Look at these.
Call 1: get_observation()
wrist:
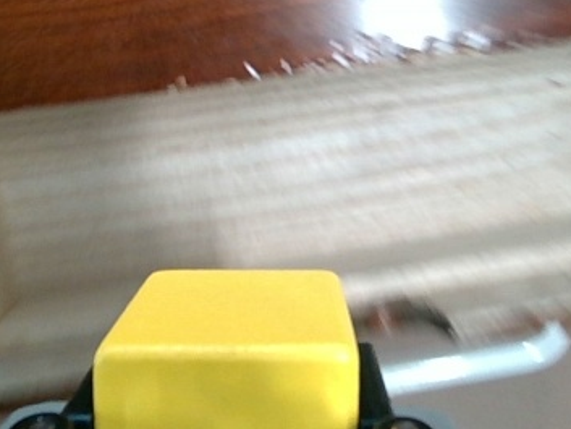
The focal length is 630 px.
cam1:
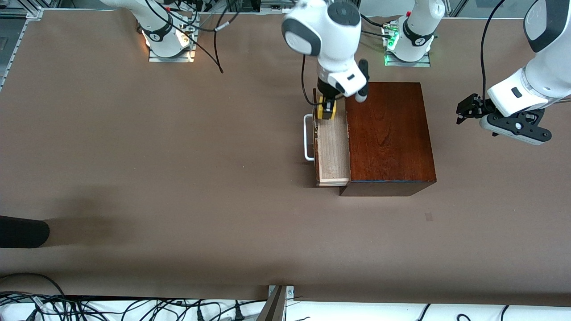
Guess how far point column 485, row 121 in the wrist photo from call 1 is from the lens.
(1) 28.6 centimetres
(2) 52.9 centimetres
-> (1)
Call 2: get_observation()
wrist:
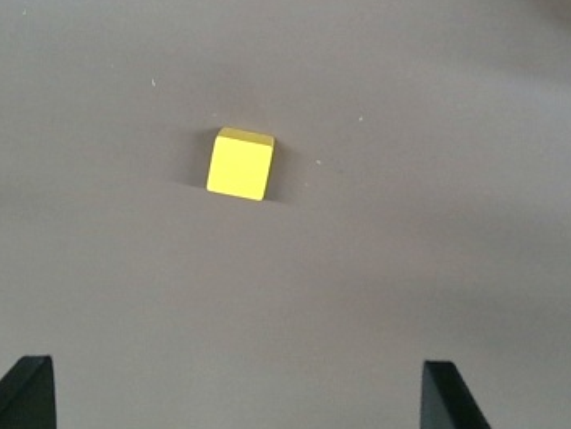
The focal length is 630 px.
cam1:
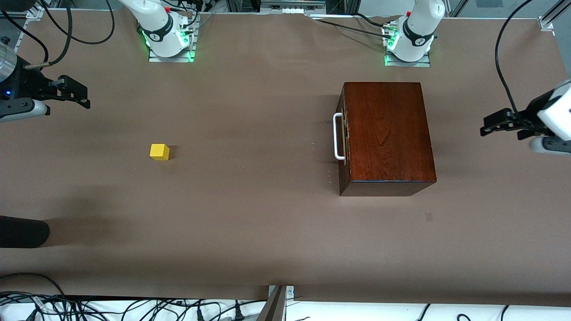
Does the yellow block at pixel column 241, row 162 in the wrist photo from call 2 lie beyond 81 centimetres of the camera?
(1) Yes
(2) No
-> (2)
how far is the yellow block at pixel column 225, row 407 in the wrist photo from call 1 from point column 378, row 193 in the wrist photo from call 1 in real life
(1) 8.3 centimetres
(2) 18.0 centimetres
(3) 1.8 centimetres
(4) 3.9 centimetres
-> (2)
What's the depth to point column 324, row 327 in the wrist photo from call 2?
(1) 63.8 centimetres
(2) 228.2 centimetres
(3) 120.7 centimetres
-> (1)
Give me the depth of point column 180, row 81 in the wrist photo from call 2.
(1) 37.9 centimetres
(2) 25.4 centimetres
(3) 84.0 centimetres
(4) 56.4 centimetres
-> (4)
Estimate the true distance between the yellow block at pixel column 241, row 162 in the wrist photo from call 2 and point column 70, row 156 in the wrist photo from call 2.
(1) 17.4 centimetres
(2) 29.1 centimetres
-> (1)
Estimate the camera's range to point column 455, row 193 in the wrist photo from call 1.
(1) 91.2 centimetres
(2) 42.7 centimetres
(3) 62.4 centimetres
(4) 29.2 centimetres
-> (4)
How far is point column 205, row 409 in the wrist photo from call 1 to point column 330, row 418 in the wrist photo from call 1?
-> 2.4 centimetres.
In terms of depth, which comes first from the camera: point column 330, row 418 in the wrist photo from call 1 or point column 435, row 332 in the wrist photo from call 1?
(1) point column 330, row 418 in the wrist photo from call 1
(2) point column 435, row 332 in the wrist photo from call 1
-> (1)
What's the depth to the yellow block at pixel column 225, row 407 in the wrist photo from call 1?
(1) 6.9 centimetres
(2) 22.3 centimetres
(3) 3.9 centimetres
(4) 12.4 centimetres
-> (4)
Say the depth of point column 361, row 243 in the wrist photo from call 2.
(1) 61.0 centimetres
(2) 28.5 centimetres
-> (1)
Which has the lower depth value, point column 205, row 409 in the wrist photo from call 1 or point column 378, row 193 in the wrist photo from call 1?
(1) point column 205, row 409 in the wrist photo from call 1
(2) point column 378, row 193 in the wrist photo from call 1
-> (1)
